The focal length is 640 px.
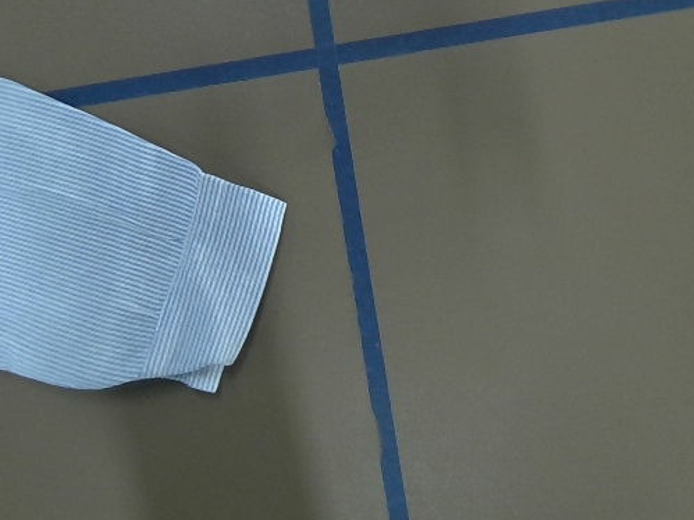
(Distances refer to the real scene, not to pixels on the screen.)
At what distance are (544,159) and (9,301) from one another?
27.7 cm

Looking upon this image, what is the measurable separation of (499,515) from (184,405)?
0.560 feet

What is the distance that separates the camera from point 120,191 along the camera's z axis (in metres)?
0.321

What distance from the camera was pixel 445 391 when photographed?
32.7 centimetres

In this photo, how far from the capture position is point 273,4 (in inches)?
12.30

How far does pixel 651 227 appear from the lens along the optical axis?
0.315 m

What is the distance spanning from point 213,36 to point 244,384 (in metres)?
0.174

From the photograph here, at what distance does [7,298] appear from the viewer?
330mm

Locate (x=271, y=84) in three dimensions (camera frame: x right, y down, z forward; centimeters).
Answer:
(-3.7, -8.7, 31.6)

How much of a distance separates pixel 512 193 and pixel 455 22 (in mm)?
89

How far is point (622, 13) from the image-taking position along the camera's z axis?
1.004 feet

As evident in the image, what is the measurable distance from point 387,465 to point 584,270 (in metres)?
0.140

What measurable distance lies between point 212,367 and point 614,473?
0.691 feet

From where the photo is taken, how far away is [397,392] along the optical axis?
0.328 meters

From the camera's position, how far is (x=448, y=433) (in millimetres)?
328

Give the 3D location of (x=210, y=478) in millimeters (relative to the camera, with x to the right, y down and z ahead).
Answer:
(-70, 112, 336)

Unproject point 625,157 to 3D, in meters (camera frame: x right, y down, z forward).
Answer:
(0.138, -0.051, 0.313)

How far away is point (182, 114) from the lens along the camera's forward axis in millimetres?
320
